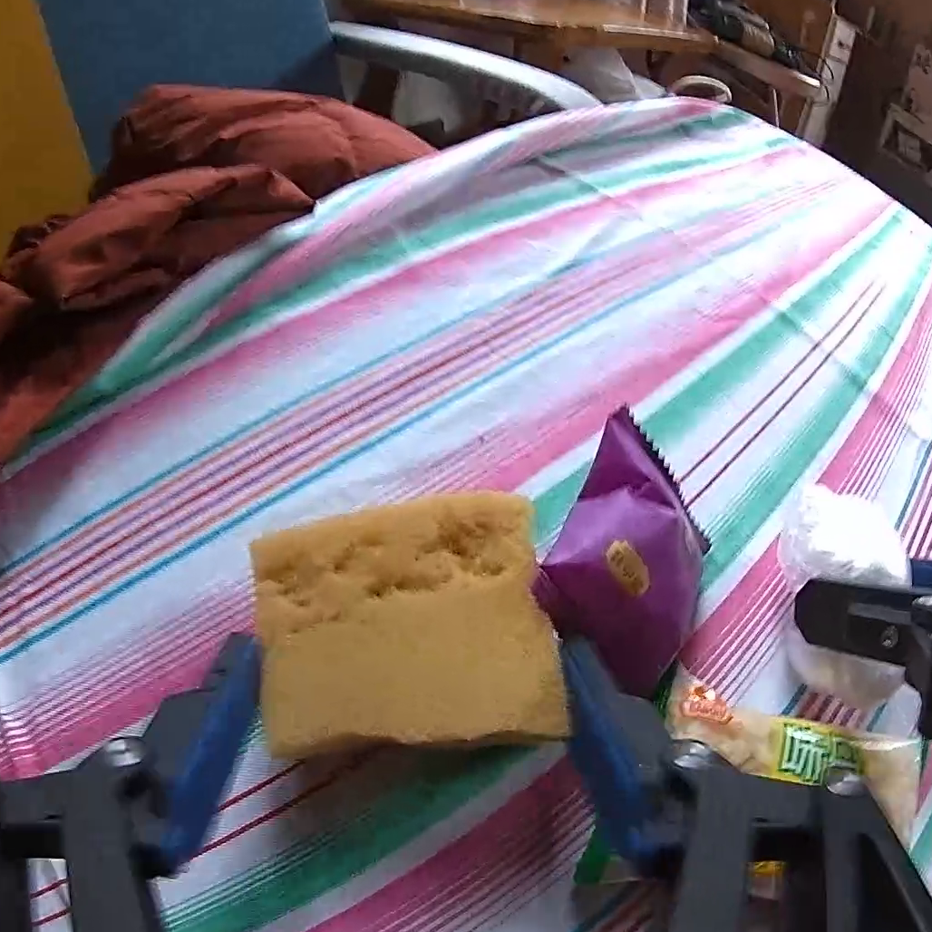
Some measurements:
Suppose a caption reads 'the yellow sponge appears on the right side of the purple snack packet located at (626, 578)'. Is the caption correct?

no

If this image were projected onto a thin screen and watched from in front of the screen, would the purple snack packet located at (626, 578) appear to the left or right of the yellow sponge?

right

